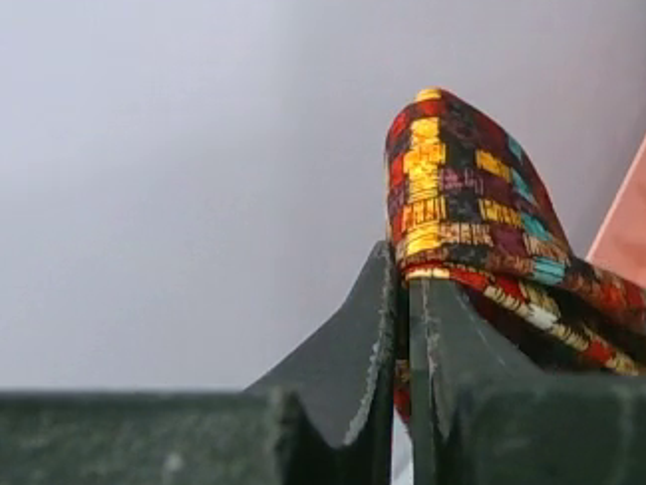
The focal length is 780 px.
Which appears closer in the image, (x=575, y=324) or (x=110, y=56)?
(x=575, y=324)

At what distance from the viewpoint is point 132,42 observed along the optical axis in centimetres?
49.7

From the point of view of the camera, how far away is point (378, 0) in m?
0.58

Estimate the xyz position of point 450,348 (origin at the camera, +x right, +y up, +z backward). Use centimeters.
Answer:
(1.5, -1.3, -9.4)

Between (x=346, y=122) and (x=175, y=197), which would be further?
(x=346, y=122)

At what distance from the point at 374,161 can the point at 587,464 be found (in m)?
0.59

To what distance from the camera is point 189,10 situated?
1.671 feet

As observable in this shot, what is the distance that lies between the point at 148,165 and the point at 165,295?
0.09 metres

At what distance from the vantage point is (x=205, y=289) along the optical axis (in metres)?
0.57

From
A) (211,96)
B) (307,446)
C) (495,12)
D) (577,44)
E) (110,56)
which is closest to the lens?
(307,446)

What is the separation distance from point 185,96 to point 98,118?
58 millimetres

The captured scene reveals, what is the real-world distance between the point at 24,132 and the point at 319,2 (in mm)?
216

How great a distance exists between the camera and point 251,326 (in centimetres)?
60.0

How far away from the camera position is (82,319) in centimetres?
53.1

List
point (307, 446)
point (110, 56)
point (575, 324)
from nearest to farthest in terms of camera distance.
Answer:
point (307, 446)
point (575, 324)
point (110, 56)

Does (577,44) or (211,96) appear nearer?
(211,96)

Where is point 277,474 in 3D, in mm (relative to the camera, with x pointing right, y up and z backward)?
(-2, -10, -34)

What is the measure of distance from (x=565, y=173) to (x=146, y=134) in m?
0.42

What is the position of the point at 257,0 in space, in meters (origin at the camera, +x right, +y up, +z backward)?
(-0.045, 0.165, -0.532)

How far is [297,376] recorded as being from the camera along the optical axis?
0.09m

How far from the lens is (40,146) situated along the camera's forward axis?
0.49m

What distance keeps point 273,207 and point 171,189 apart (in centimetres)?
7.9

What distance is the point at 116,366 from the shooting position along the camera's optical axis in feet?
1.81
